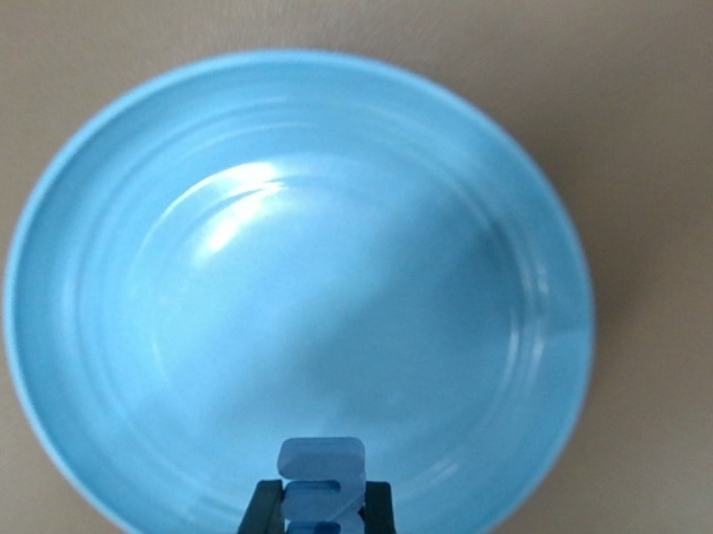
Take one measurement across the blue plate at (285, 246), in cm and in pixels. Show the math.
Real span ≈ 19.0 cm
Edge pixels: (4, 307), (590, 295)
Span in pixels = √((590 − 4)² + (307 − 295)²) = 586 px
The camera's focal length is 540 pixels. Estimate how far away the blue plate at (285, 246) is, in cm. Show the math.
Depth = focal length × real span ÷ span in pixels = 540 × 19.0 ÷ 586 = 17.5 cm
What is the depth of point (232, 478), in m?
0.21
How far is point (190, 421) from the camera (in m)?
0.21
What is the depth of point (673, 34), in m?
0.17
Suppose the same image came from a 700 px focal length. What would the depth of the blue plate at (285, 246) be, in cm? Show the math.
Depth = focal length × real span ÷ span in pixels = 700 × 19.0 ÷ 586 = 22.7 cm
